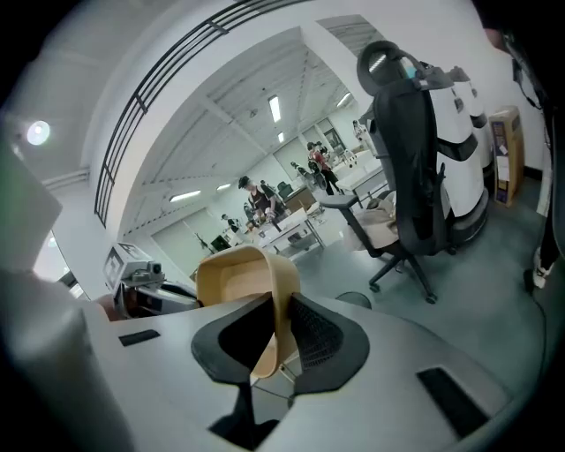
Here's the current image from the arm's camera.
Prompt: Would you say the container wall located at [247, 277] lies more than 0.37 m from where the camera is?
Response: Nope

